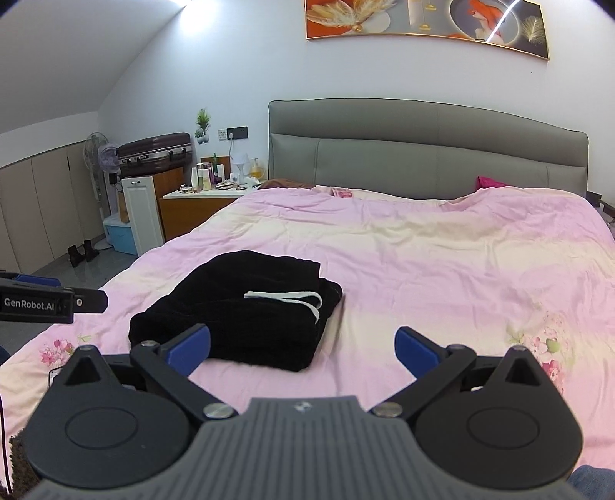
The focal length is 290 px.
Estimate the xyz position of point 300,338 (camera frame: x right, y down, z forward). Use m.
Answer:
(-0.010, 0.122, 0.438)

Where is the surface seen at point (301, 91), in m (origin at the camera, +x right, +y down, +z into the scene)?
(-0.033, -1.032, 1.539)

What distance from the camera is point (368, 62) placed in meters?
1.333

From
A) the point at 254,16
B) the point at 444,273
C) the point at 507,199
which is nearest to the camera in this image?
the point at 444,273

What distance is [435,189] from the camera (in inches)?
49.83

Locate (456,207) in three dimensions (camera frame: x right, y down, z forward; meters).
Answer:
(0.601, -0.212, 1.024)

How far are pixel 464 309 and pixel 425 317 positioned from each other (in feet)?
0.322

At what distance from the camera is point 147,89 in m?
1.829

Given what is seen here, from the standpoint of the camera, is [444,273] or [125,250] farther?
[125,250]

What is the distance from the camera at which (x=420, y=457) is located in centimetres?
4.0

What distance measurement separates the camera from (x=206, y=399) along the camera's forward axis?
0.061 meters

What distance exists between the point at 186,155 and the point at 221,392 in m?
1.952

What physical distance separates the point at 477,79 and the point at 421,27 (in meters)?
0.430

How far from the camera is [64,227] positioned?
2.020 meters

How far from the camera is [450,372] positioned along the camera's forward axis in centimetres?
7.1

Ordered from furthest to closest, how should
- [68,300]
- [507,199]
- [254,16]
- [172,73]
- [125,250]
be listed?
[125,250], [172,73], [254,16], [507,199], [68,300]

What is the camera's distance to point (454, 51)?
1128 mm

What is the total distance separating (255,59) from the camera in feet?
4.995

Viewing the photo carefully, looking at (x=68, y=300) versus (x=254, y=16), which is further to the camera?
(x=254, y=16)

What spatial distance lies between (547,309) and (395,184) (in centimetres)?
102.2

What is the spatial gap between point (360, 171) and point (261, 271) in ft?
3.316

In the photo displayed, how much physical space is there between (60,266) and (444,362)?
10.122ft

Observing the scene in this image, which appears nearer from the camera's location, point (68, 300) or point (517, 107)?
point (68, 300)
